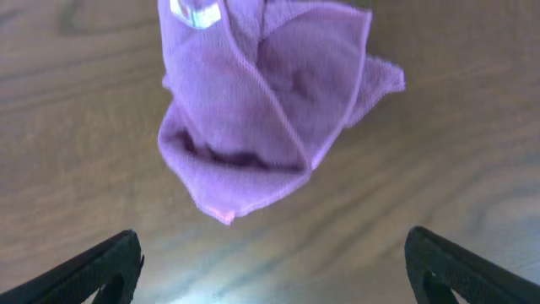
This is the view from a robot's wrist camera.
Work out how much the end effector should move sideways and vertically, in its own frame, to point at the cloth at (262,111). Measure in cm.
You'd move 0.4 centimetres left and 2.2 centimetres up.
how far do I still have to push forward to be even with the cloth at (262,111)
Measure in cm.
The cloth at (262,111) is 9.8 centimetres ahead.
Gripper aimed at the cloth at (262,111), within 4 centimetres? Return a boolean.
true
